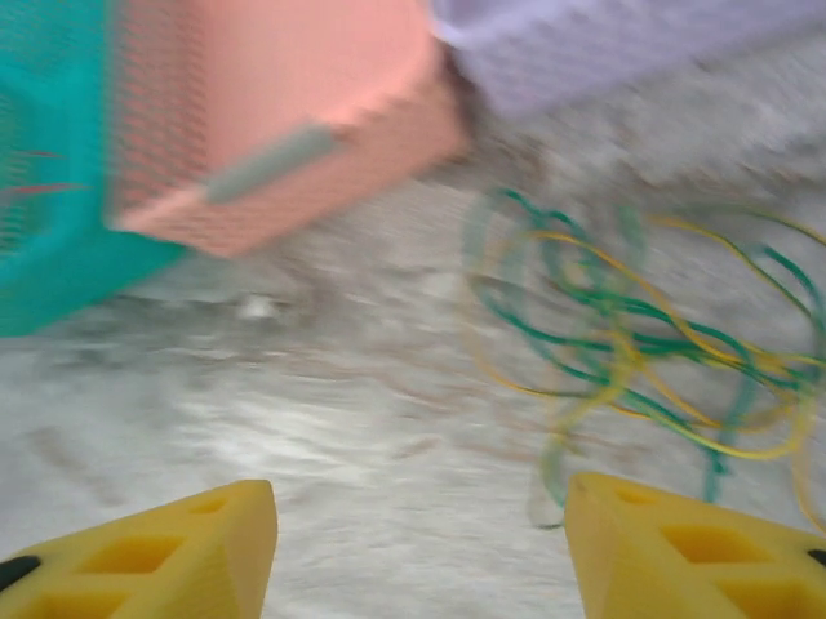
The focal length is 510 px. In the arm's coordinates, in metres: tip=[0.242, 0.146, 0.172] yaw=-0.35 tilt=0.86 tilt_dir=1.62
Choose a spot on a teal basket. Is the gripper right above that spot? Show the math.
Teal basket: pixel (65, 261)
Going straight down, the gripper lands at: (562, 486)
Offset right in the image ≈ -0.270 m
Offset up in the image ≈ 0.134 m
Image right, in the arm's axes = (cos(yaw), sin(yaw)) = (cos(-0.35), sin(-0.35)) = (0.939, -0.343)
Image up, in the arm's axes = (-sin(yaw), cos(yaw)) = (0.343, 0.939)
Move = offset right × image right + offset up × image up = -0.270 × (0.939, -0.343) + 0.134 × (0.343, 0.939) = (-0.208, 0.218) m
New position = tip + move = (0.242, 0.146) + (-0.208, 0.218) = (0.034, 0.364) m
Length of the move = √((-0.208)² + 0.218²) = 0.301 m
Lined up (within 0.02 m)? 0.301 ≥ 0.02, so no
